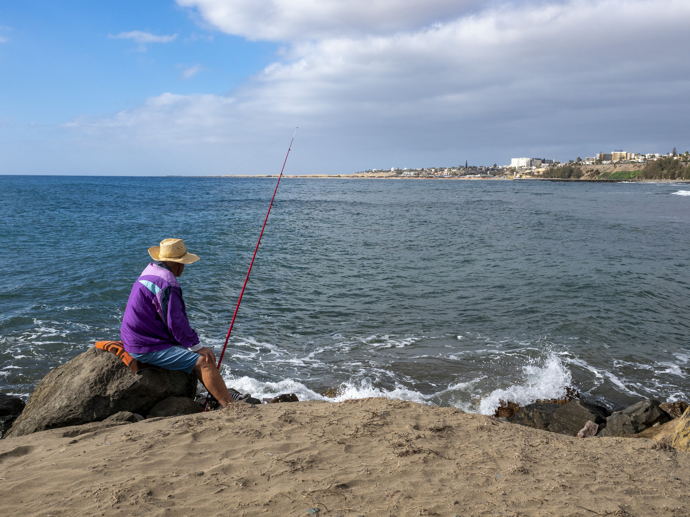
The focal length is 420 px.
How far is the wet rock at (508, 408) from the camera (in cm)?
596.1
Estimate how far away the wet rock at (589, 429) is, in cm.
511.7
